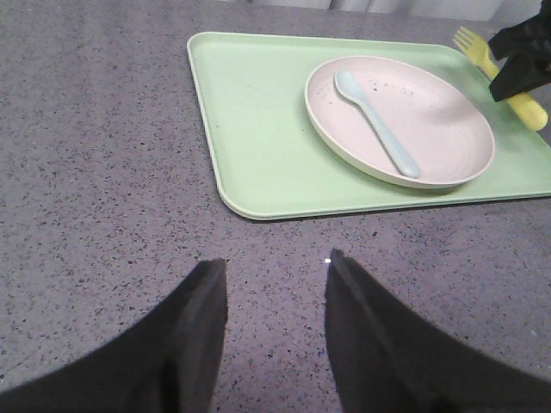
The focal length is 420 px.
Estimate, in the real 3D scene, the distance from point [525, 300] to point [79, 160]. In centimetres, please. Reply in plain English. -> The direct distance between point [525, 300] and point [79, 160] works out to 37.6 cm.
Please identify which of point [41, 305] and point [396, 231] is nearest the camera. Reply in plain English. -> Comparing how far point [41, 305] and point [396, 231] are from the camera, the nearer is point [41, 305].
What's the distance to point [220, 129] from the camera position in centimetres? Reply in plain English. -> In this image, the depth of point [220, 129] is roughly 40.0 cm.
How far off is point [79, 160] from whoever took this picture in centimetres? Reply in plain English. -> The picture puts point [79, 160] at a depth of 34.3 cm.
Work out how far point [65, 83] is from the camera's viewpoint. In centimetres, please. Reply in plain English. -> The distance from the camera to point [65, 83] is 39.9 cm.
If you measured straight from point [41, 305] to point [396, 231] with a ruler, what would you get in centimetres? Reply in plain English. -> The Euclidean distance from point [41, 305] to point [396, 231] measures 26.9 cm.
